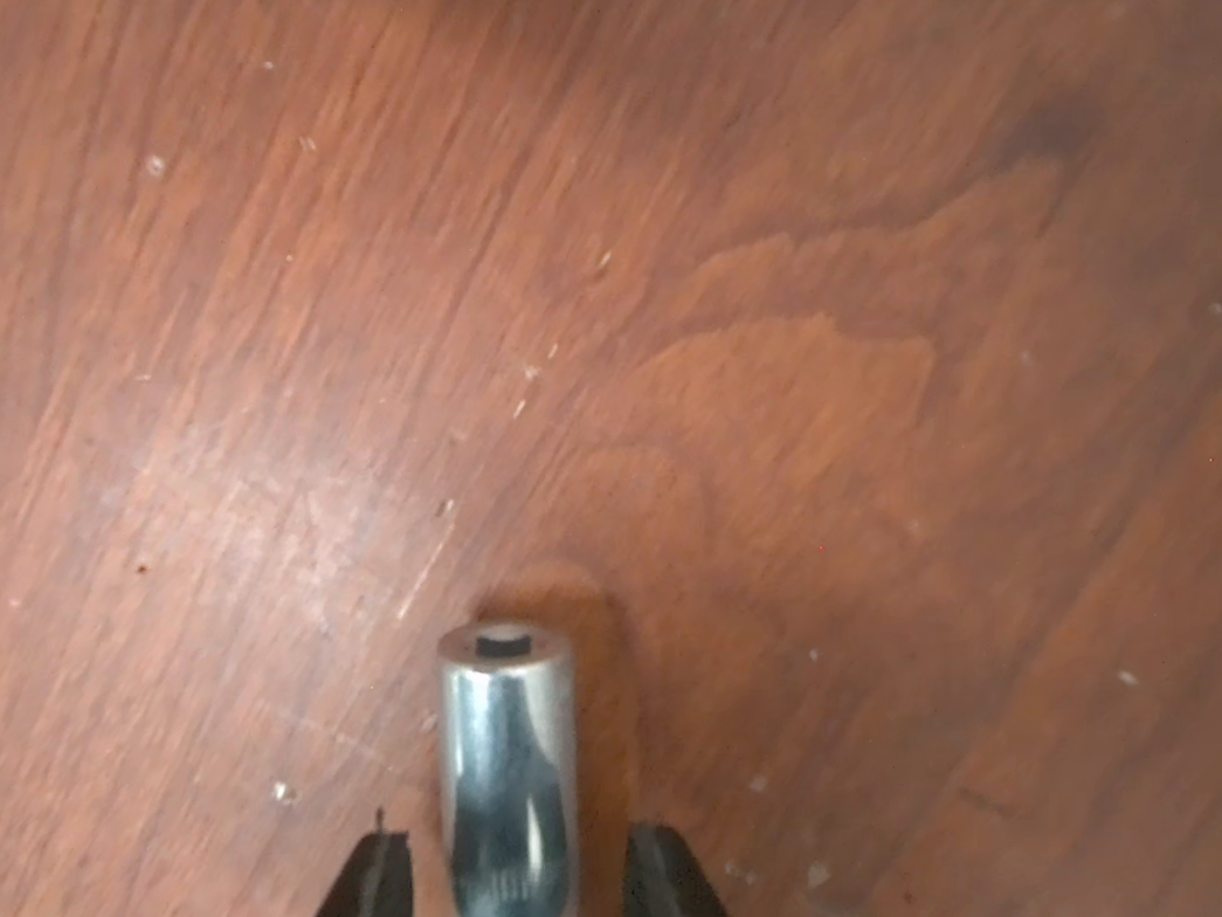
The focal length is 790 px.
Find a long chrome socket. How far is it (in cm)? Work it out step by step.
Location: (504, 667)
Edge pixels: (446, 852), (576, 848)
Apparent size = √((576 - 446)² + (852 - 848)²) = 130 px
True size ≈ 1.6 cm
Depth = focal length · true size / apparent size = 790 · 1.6 / 130 = 9.7 cm
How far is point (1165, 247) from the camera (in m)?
0.092
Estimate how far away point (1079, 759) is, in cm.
9.9
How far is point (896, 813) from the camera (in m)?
0.101
